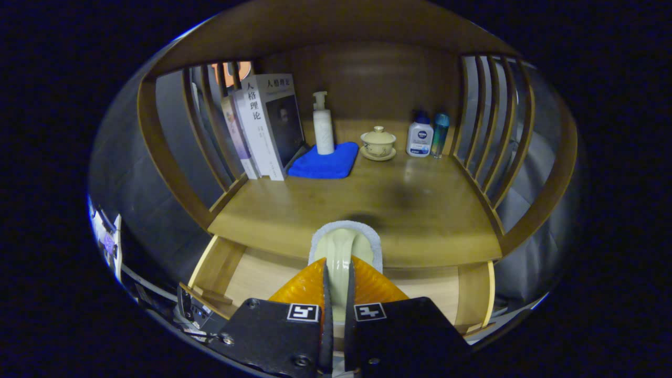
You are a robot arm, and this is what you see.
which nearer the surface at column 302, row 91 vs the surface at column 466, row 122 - the surface at column 466, row 122
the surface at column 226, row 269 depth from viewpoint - 27.0 centimeters
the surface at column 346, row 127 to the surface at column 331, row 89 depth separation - 7.4 centimeters
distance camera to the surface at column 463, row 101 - 27.5 centimeters
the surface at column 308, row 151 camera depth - 42.8 centimeters
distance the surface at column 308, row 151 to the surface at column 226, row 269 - 39.2 centimeters
